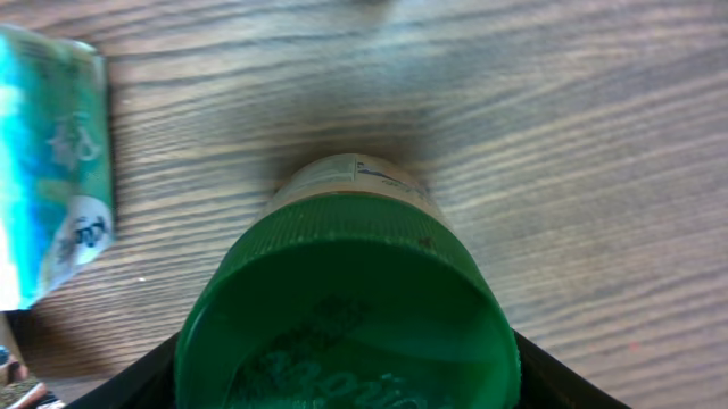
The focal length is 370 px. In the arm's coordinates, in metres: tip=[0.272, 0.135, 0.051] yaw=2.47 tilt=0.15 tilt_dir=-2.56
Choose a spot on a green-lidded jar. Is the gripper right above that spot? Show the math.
Green-lidded jar: at (347, 318)
Spot straight below the gripper: (354, 247)
Gap right in the picture ≈ -0.003 m
Gap up in the picture ≈ 0.022 m (as if seen from straight overhead; perspective puts the point's pixel below the landing spot)
Picture right, in the arm's axes = (cos(yaw), sin(yaw)) = (cos(2.47), sin(2.47)) = (-0.783, 0.622)
Picture up, in the arm's axes = (-sin(yaw), cos(yaw)) = (-0.622, -0.783)
Move = gap right × picture right + gap up × picture up = -0.003 × (-0.783, 0.622) + 0.022 × (-0.622, -0.783) = (-0.011, -0.019) m
Target = tip + move = (0.272, 0.135) + (-0.011, -0.019) = (0.261, 0.116) m
Distance to move = √((-0.011)² + (-0.019)²) = 0.022 m
Lined up (within 0.02 m)? 0.022 ≥ 0.02, so no
